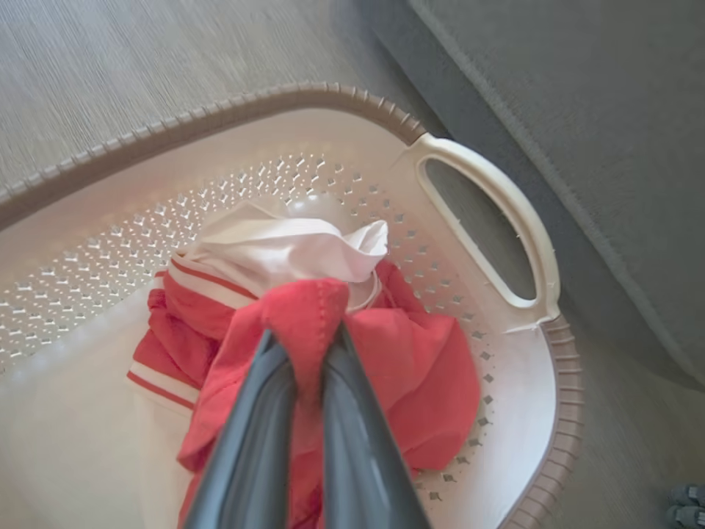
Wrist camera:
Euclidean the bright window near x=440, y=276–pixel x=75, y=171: No bright window in view.
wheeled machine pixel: Can't see any wheeled machine.
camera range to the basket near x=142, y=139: 14.0 centimetres.
